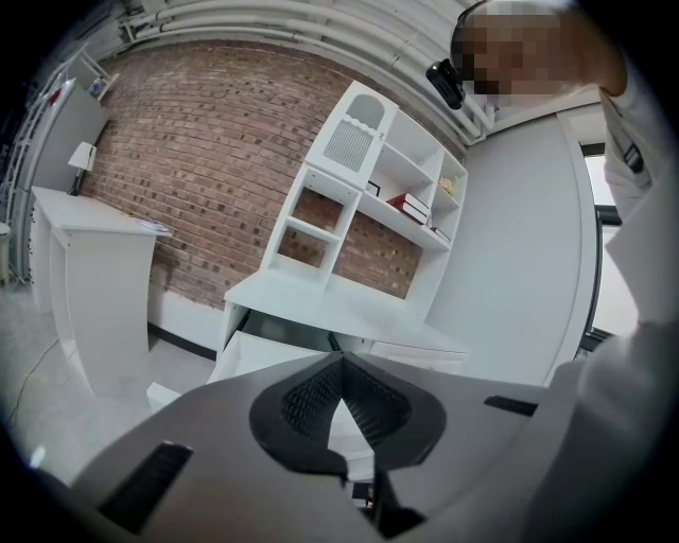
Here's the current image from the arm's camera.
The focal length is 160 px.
| pixel 450,366 camera distance | 22.1 inches |
| pixel 285,272 depth from viewpoint | 30.5 inches |
| pixel 450,366 ↔ pixel 303,365 distance | 30.6 inches |
| more distant of pixel 357,186 / pixel 376,407 | pixel 357,186 |
| direct distance pixel 308,229–pixel 376,407 | 28.1 inches |
| depth reading for pixel 303,365 | 3.3 inches |
| camera-to-pixel 378,220 distance | 38.9 inches |
| pixel 308,229 distance from viewpoint | 27.9 inches |
